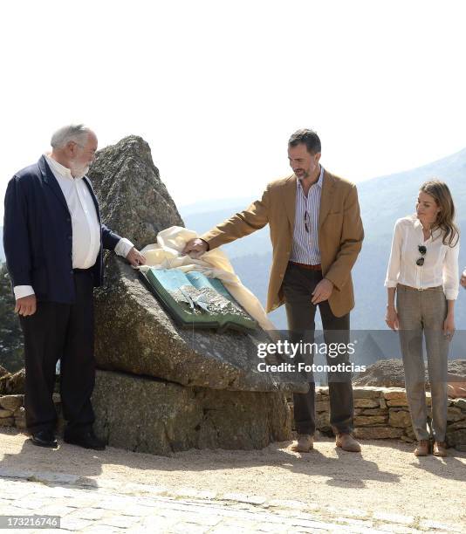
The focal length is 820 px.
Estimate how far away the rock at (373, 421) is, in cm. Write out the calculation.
Edges: (354, 420), (387, 420)
Actual size ≈ 32.1 cm
Apparent size = 387 - 354 = 33 px
Depth = focal length * actual size / apparent size = 820 * 32.1 / 33 = 797.6 cm
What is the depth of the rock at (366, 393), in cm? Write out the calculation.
Edges: (353, 392), (382, 393)
Actual size ≈ 28.4 cm
Apparent size = sqrt((382 - 353)^2 + (393 - 392)^2) = 29 px
Depth = focal length * actual size / apparent size = 820 * 28.4 / 29 = 803.0 cm
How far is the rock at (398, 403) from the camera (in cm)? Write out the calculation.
Edges: (386, 403), (407, 402)
Actual size ≈ 19.9 cm
Apparent size = sqrt((407 - 386)^2 + (403 - 402)^2) = 21 px
Depth = focal length * actual size / apparent size = 820 * 19.9 / 21 = 777.0 cm
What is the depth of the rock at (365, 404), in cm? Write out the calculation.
Edges: (353, 403), (379, 403)
Actual size ≈ 24.9 cm
Apparent size = 379 - 353 = 26 px
Depth = focal length * actual size / apparent size = 820 * 24.9 / 26 = 785.3 cm
